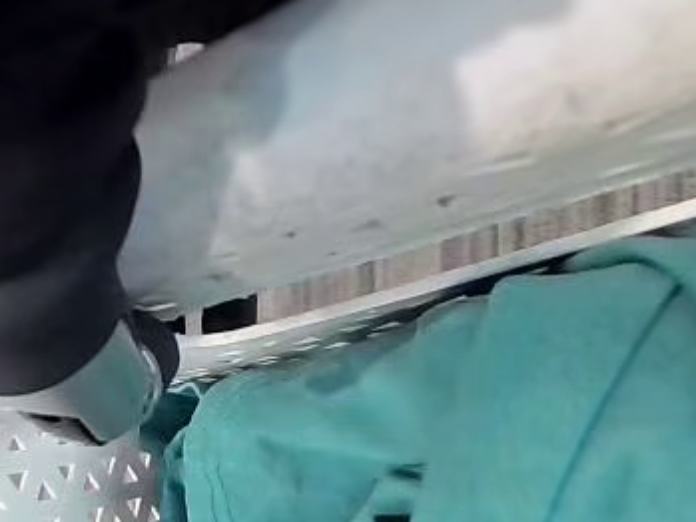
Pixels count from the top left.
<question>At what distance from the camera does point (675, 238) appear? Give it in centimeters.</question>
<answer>Roughly 14.2 cm.</answer>
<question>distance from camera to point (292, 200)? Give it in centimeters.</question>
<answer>I'd say 8.0 cm.</answer>
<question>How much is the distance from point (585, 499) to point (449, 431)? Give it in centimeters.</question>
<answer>About 2.8 cm, straight-line.</answer>
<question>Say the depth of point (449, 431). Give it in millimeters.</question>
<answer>143 mm from the camera.</answer>
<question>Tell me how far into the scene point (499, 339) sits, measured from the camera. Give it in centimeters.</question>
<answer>It's roughly 14.3 cm from the lens.</answer>
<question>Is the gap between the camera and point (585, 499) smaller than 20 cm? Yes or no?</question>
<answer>Yes.</answer>
